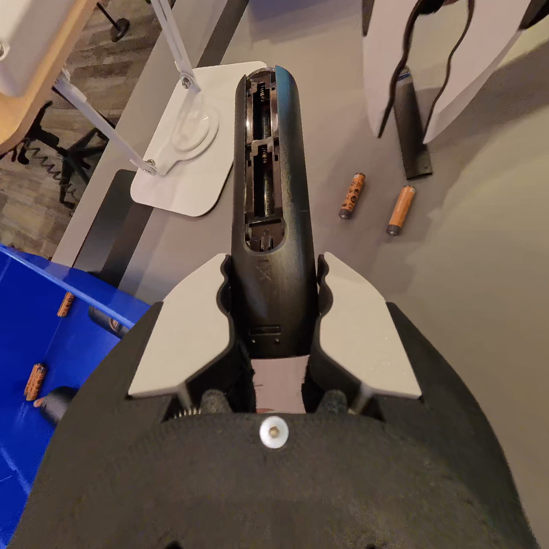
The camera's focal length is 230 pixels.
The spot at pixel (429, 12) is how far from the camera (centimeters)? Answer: 13.7 cm
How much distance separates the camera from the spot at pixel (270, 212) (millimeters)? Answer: 124 mm
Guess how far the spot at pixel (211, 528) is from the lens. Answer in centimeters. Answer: 3.8 cm
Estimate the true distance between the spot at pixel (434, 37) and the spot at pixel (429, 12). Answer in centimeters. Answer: 13.5 cm
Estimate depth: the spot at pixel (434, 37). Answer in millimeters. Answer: 227 mm
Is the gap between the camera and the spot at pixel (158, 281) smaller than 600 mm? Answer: yes
